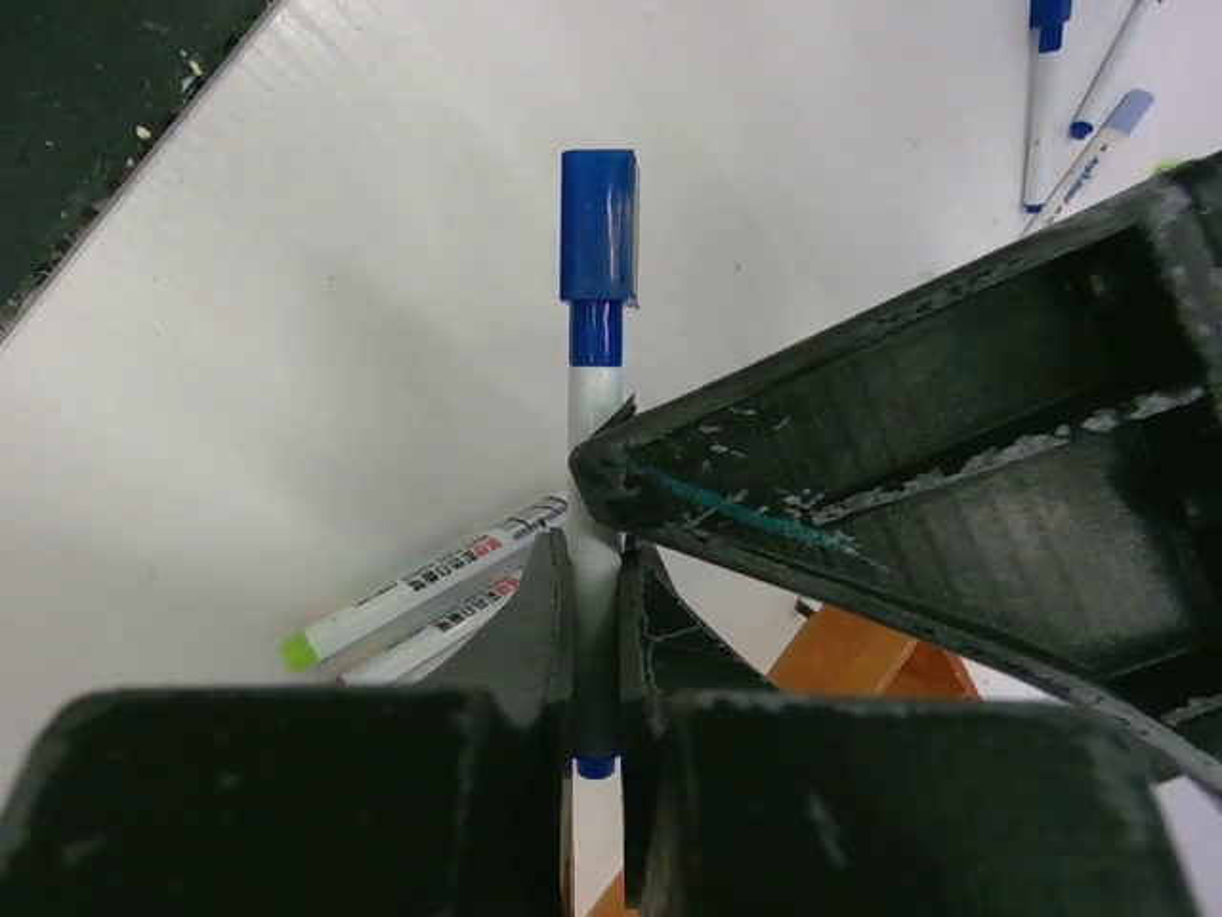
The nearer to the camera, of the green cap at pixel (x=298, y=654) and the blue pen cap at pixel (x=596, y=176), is the blue pen cap.
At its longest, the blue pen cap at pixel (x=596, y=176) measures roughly 1 inch.
